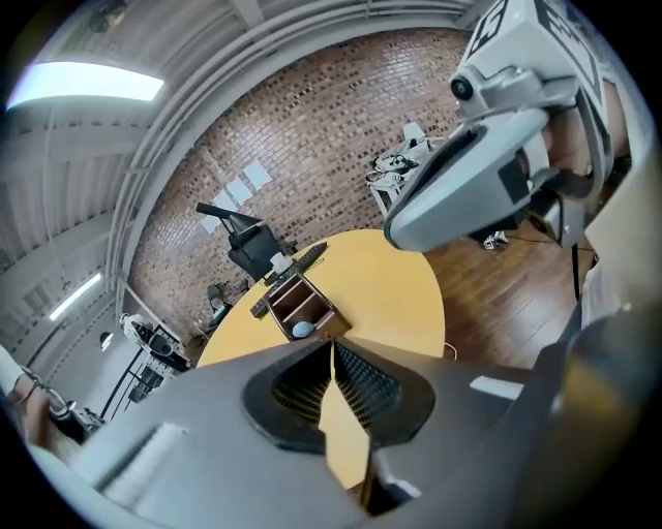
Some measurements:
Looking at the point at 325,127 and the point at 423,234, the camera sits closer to the point at 423,234.
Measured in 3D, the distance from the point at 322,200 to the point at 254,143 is 1.01 metres.
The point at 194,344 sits 2.74 metres from the camera.
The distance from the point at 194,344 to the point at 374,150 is 5.05 metres.
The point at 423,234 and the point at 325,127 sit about 1.88 metres from each other.
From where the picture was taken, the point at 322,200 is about 1.72 metres away.
